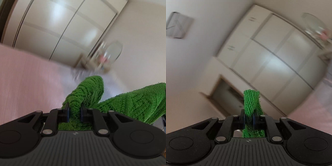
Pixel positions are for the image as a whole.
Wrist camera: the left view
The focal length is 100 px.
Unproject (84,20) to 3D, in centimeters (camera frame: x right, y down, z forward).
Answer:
(5.5, -131.0, 170.1)

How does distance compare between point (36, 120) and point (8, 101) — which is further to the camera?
point (8, 101)

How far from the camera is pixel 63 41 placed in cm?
185.9

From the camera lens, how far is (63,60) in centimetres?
215.1

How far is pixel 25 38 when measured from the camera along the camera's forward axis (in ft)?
4.825

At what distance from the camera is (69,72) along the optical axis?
1.146 metres

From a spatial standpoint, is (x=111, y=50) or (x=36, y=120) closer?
(x=36, y=120)

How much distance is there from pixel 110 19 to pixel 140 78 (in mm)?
1568

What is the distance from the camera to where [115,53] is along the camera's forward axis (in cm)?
180.6

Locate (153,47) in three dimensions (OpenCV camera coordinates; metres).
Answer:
(1.170, -0.569, 1.154)

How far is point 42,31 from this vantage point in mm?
1537

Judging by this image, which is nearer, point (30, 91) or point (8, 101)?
point (8, 101)

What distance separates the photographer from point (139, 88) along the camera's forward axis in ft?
4.211

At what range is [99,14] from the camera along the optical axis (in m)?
1.683

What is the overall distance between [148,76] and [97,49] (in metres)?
1.425

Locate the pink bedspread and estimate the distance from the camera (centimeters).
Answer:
[13,81], 54.3 centimeters

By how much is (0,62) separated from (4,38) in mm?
1298

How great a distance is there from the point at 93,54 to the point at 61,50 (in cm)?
79.1

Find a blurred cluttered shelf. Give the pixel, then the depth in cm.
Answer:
[100,60], 200.7 cm

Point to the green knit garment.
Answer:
[128, 103]
